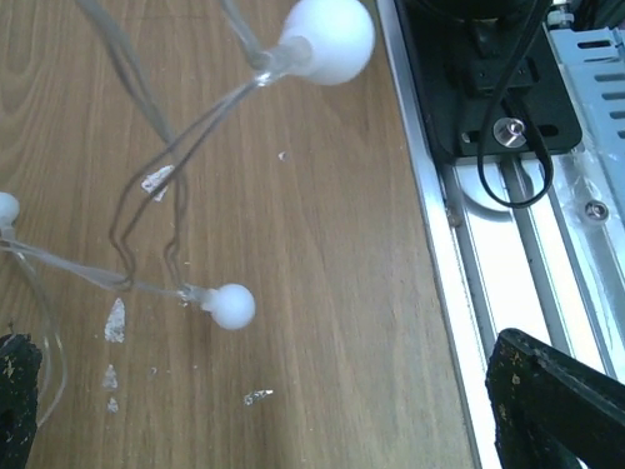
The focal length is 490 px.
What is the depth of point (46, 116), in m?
0.25
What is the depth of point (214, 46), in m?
0.27
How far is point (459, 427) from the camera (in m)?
0.19
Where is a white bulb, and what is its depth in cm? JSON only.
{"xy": [230, 304], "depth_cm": 20.6}
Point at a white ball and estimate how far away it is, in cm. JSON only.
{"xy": [0, 208], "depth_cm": 22.9}
